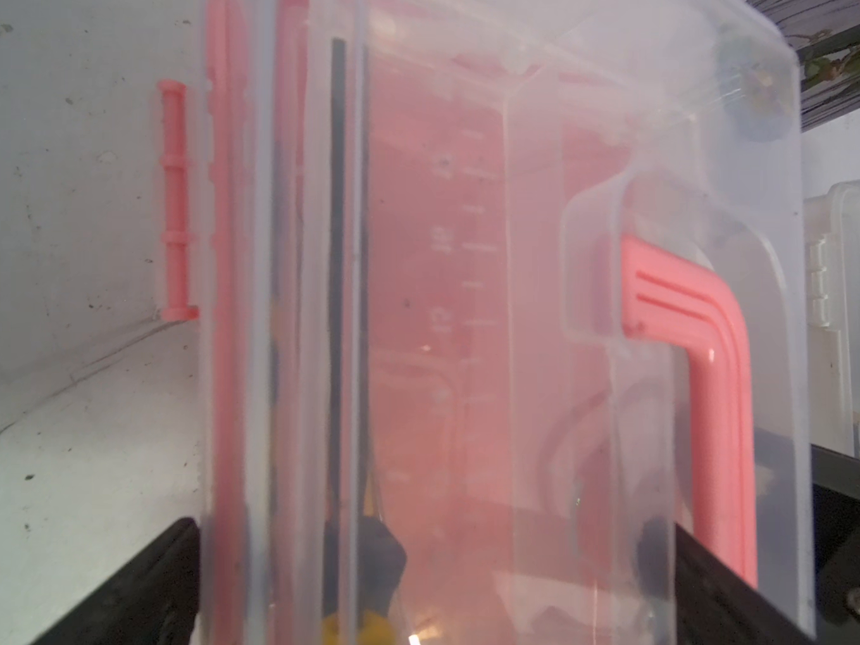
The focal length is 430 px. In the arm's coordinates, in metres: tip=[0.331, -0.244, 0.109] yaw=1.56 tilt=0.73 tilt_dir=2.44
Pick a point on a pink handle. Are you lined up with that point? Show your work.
Pink handle: pixel (674, 287)
Spot straight below the gripper: (318, 446)
Error right in the picture ≈ 0.043 m
Error up in the picture ≈ 0.052 m
Picture right, in the arm's axes = (cos(yaw), sin(yaw)) = (cos(1.56), sin(1.56)) = (0.011, 1.000)
Picture up, in the arm's axes = (-sin(yaw), cos(yaw)) = (-1.000, 0.011)
Move = error right × picture right + error up × picture up = 0.043 × (0.011, 1.000) + 0.052 × (-1.000, 0.011) = (-0.052, 0.044) m
Goal = tip + move = (0.331, -0.244) + (-0.052, 0.044) = (0.279, -0.200) m
Length of the move = √((-0.052)² + 0.044²) = 0.068 m
Lined up (within 0.02 m)? 0.068 ≥ 0.02, so no
